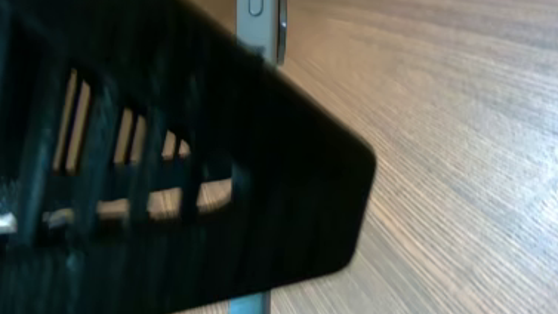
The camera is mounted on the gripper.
How far does the camera sit from pixel x=464, y=216? I need it in cm.
27.5 centimeters, roughly.

How far back from the lens is pixel x=347, y=76? I need it in cm.
Estimated at 42.4 centimeters.

Find the depth of pixel x=452, y=30. I need it in cm.
Depth: 35.0 centimeters.

How far is pixel x=498, y=139 from me, looking through this camera? I need it in cm.
Roughly 28.1 centimeters from the viewpoint.

Looking at this photo, what's the depth of pixel x=422, y=202? I need it in cm.
It's about 30.2 centimeters away.

distance from camera to pixel x=468, y=74? I need it in cm.
The camera is 32.1 centimeters from pixel x=468, y=74.

